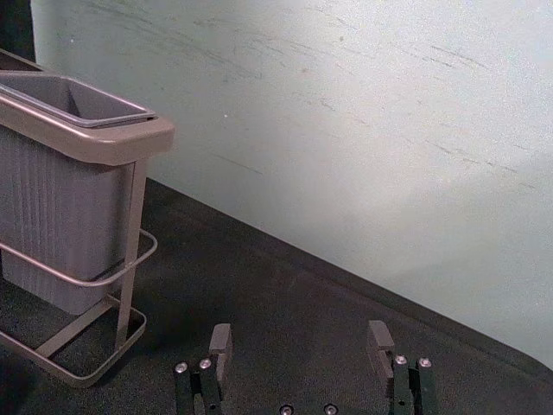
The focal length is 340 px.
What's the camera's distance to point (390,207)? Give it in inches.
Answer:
27
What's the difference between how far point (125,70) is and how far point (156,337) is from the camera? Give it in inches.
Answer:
20
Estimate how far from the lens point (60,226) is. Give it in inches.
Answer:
7
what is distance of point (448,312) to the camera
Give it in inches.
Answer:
28
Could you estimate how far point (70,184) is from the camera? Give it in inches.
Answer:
6
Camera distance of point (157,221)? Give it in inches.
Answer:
15
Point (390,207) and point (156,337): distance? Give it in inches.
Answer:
21
